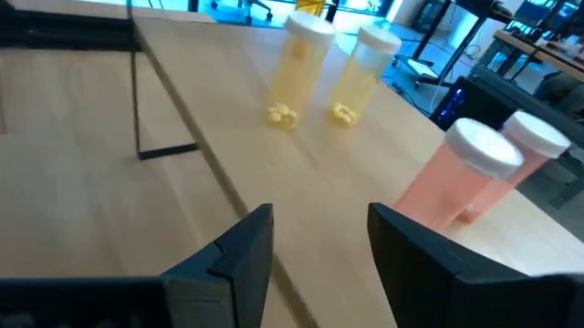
Operator: If I'm looking into the lens and want the yellow-orange medicine bottle at x=311, y=31 moved next to the pink bottle at x=540, y=141, do I move it to my right or left?
Robot: left
Operator: When the pink bottle at x=540, y=141 is dragged toward the photo's centre, which side of it trails, right or left?
Robot: right
Operator: If a printer prints this photo starting from its bottom edge, which of the yellow-orange medicine bottle at x=311, y=31 or the pink bottle at x=540, y=141 gets printed first?
Robot: the pink bottle
